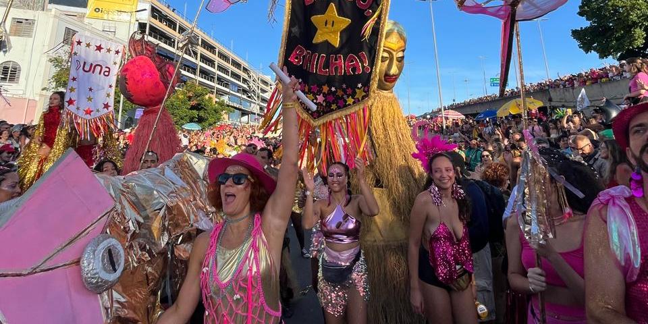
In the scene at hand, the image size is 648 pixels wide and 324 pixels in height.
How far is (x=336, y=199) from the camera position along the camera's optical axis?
282 centimetres

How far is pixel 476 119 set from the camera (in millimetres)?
22141

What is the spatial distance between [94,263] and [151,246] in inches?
17.9

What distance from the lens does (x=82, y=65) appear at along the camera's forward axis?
3914 mm

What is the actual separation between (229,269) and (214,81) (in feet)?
185

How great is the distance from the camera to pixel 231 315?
4.99 feet

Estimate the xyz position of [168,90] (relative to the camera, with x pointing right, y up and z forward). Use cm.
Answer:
(-153, 70, 327)

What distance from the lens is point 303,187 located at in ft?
12.9

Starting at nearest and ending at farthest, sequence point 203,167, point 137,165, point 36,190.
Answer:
1. point 36,190
2. point 203,167
3. point 137,165

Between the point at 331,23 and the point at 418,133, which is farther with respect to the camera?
the point at 418,133

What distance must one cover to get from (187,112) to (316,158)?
97.9 feet

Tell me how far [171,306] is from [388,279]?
1956 millimetres

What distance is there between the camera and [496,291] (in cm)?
301

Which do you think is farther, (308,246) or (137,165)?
(308,246)

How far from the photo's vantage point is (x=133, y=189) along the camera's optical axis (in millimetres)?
1697

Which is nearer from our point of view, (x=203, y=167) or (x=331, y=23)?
(x=203, y=167)

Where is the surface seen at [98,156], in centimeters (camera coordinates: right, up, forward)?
(-277, 6, 409)

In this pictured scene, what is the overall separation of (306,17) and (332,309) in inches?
97.7

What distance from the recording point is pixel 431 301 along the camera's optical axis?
8.13ft

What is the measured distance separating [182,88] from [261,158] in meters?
32.7

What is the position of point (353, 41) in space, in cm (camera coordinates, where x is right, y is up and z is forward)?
(26, 105, 290)

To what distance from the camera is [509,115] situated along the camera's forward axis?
19.8 metres

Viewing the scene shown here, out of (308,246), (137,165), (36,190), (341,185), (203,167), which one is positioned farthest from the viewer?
(308,246)
